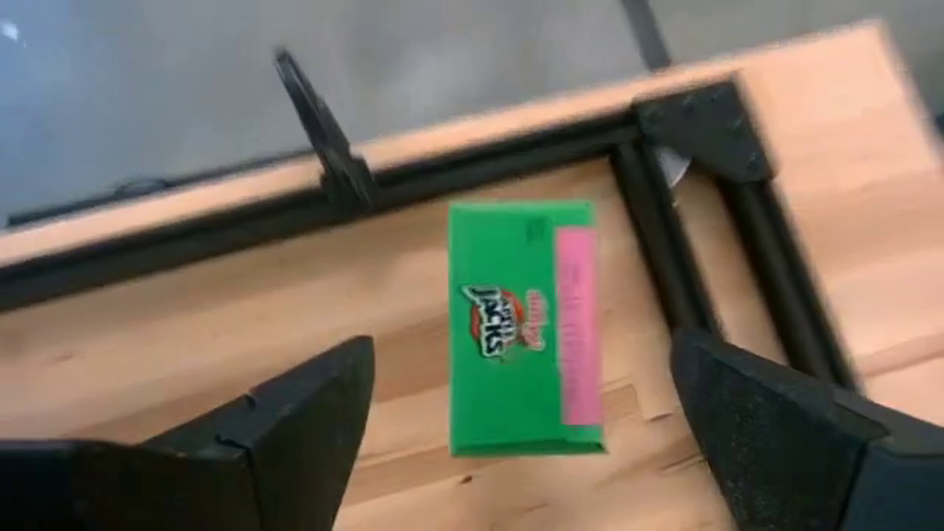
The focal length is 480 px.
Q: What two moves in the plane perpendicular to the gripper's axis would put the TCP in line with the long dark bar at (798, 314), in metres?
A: 0.15 to the right, then 0.05 down
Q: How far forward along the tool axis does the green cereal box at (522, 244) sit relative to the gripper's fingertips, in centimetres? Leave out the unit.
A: 3
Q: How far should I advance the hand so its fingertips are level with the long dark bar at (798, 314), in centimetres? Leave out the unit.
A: 12
